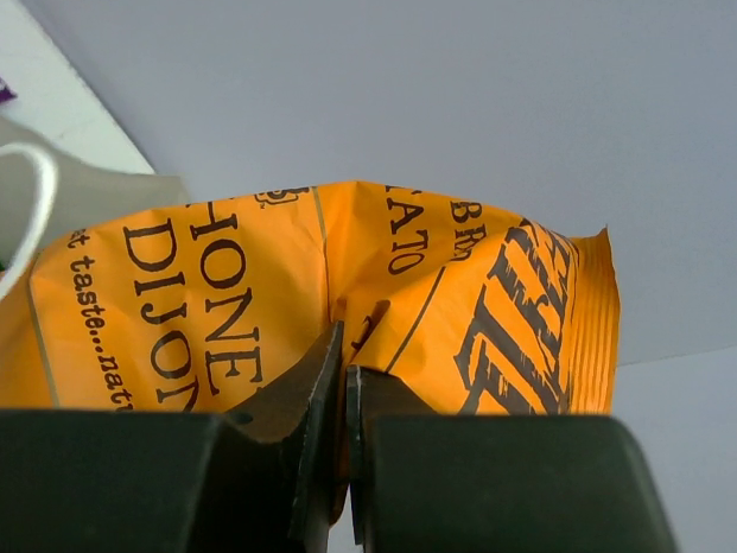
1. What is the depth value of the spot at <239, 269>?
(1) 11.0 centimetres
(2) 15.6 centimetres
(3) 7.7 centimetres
(2)
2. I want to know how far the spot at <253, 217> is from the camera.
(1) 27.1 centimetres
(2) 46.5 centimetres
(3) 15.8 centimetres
(3)
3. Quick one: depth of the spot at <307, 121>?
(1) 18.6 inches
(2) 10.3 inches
(1)
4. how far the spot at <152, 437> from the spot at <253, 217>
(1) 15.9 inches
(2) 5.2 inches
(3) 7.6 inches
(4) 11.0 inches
(2)
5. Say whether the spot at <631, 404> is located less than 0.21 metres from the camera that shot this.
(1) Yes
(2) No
(2)
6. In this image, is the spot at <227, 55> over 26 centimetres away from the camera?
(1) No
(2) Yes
(2)
